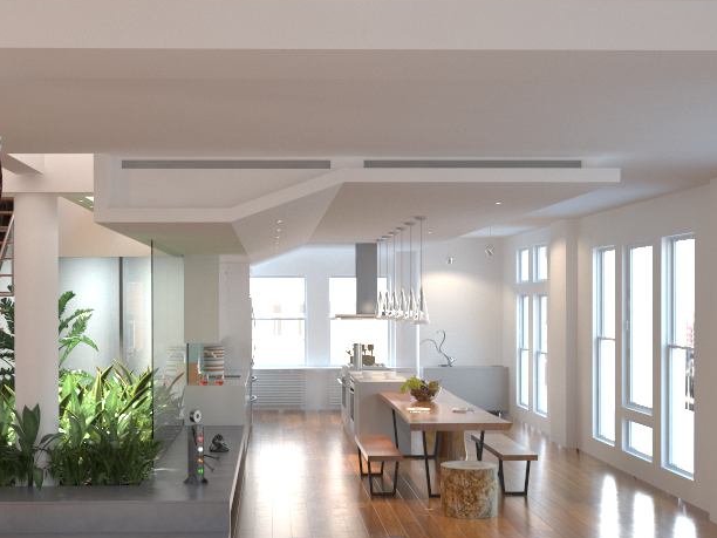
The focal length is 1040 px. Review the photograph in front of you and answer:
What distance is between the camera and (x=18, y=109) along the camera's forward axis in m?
5.07

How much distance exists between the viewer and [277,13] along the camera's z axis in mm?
3595

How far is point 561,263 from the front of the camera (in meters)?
12.6

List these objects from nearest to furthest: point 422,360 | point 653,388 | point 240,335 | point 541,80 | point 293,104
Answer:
point 541,80, point 293,104, point 653,388, point 240,335, point 422,360

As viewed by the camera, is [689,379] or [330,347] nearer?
[689,379]

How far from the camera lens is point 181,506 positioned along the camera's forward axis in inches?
279

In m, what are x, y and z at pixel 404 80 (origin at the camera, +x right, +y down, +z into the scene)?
(0.20, -0.81, 4.52)

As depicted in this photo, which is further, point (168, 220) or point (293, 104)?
point (168, 220)

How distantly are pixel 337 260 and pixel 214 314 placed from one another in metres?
5.44

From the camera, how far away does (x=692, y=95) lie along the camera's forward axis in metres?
4.96

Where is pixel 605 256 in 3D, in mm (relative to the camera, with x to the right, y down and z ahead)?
(2743, -138, 11786)

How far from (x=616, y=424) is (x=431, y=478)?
216 cm

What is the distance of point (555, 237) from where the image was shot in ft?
42.3

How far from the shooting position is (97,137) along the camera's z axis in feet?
19.6

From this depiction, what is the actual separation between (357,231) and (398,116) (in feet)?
20.6

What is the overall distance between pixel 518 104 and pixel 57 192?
13.2ft

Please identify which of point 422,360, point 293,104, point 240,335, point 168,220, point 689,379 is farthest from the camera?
point 422,360

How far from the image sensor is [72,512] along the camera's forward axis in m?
7.03

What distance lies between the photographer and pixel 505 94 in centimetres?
487

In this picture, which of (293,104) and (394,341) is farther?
(394,341)

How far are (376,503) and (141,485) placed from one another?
2237 millimetres

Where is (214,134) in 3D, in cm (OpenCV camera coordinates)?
(-82, -77, 590)

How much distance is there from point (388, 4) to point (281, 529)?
5.21 metres
